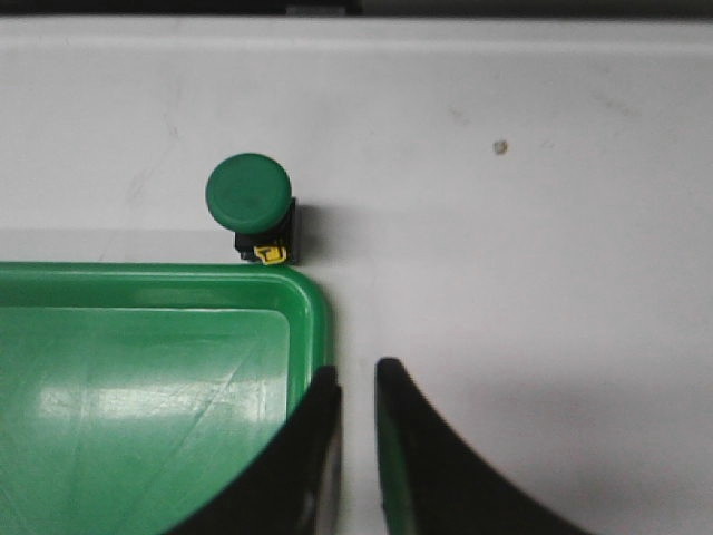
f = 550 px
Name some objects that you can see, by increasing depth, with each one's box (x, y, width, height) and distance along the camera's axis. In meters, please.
green round cap bottle: [206, 153, 86, 82], 0.246 m
green tray: [0, 263, 331, 272], 0.298 m

